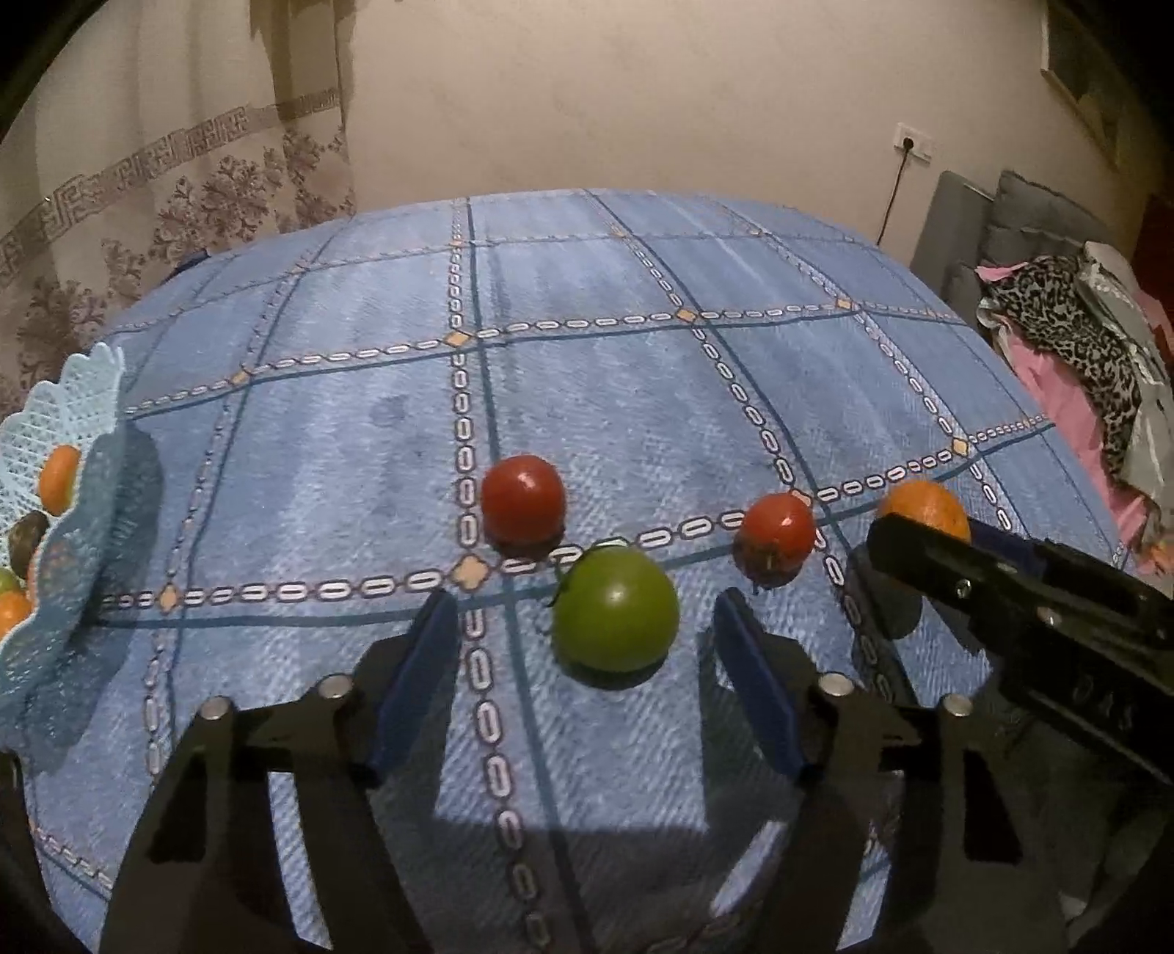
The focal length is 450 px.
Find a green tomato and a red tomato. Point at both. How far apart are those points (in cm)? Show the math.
Green tomato: pixel (617, 610), depth ≈ 10.8 cm
Red tomato: pixel (523, 498), depth ≈ 13.4 cm
Gap across the image ≈ 3.7 cm
Depth gap = 13.4 − 10.8 = 2.6 cm
Straight-line distance = √(gap across the image² + depth gap²) = √(3.7² + 2.6²) = 4.5 cm
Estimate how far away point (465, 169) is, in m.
0.832
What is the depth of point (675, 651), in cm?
12.9
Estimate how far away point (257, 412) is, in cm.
17.6
